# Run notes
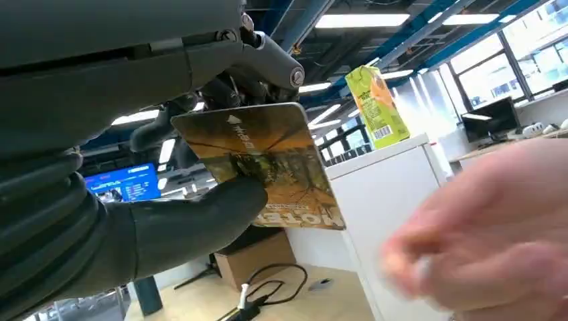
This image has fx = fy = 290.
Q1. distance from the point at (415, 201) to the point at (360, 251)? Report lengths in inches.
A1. 4.6

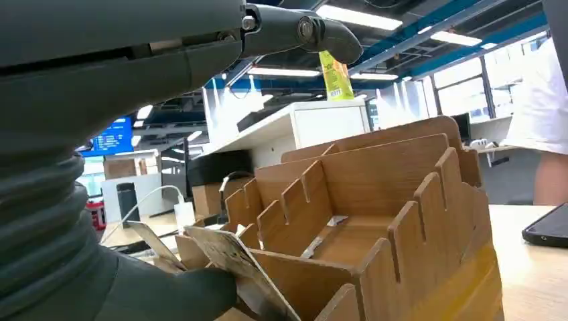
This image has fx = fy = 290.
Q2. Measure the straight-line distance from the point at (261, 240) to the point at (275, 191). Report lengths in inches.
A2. 3.9

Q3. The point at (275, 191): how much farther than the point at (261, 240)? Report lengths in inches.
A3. 3.7

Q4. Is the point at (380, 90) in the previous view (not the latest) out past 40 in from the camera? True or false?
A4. False

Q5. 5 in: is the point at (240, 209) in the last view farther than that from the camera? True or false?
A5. True

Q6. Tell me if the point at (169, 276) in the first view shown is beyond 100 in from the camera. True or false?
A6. False

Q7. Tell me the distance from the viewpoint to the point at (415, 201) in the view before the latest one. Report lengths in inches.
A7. 16.5

